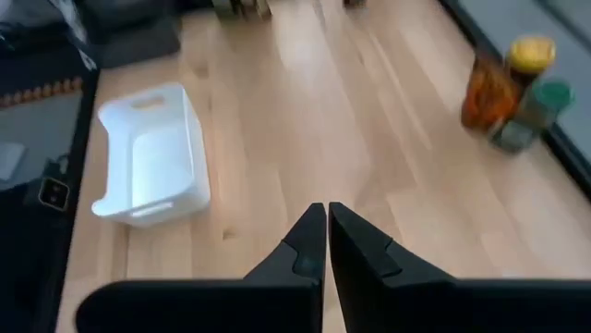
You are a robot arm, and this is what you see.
In image space, the end effector points at the yellow-capped jar after moving up.
The z-distance from the camera to the yellow-capped jar is 14 inches.
Lining my fingers up with the yellow-capped jar takes a sideways move of 11 inches right.
